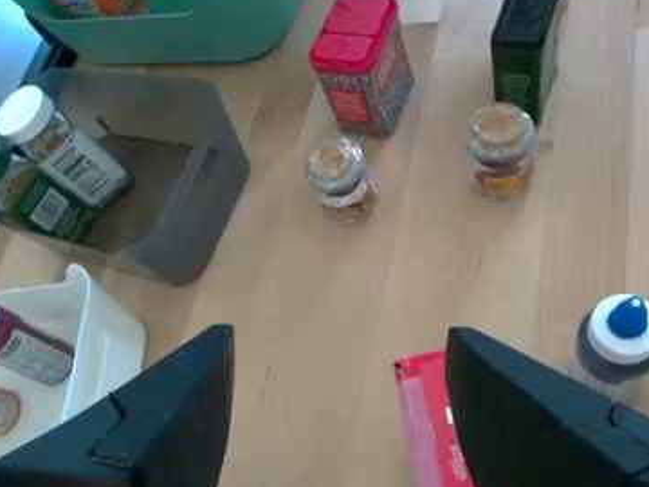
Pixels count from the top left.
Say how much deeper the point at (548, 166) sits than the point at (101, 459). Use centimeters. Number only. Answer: 34.2
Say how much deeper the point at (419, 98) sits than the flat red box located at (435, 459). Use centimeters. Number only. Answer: 23.7
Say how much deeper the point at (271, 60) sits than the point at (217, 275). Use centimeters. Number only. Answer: 8.5
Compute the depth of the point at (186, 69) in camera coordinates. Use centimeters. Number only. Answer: 54.8
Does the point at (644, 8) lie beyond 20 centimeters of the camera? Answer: yes
